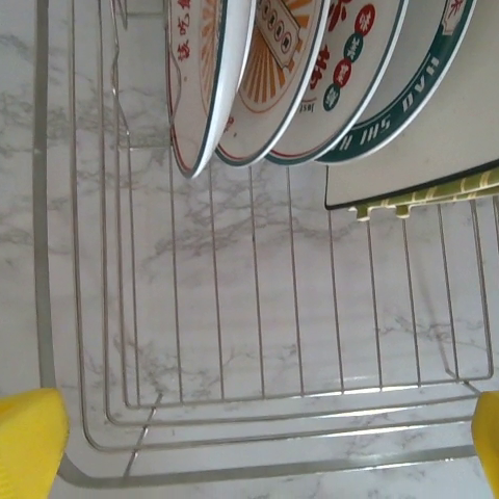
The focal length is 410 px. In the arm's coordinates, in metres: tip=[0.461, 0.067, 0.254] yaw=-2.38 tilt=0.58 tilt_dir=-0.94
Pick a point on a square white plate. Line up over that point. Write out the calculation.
Square white plate: pixel (497, 94)
Going straight down, the gripper lands at: (247, 340)
Gap right in the picture ≈ 0.123 m
Gap up in the picture ≈ 0.132 m
Picture right, in the arm's axes = (cos(yaw), sin(yaw)) = (cos(-2.38), sin(-2.38)) = (-0.724, -0.690)
Picture up, in the arm's axes = (-sin(yaw), cos(yaw)) = (0.690, -0.724)
Move = gap right × picture right + gap up × picture up = 0.123 × (-0.724, -0.690) + 0.132 × (0.690, -0.724) = (0.002, -0.180) m
Target = tip + move = (0.461, 0.067) + (0.002, -0.180) = (0.463, -0.113) m
Distance to move = √(0.002² + (-0.180)²) = 0.180 m
Lined up before moving (within 0.02 m)? 0.180 ≥ 0.02, so no
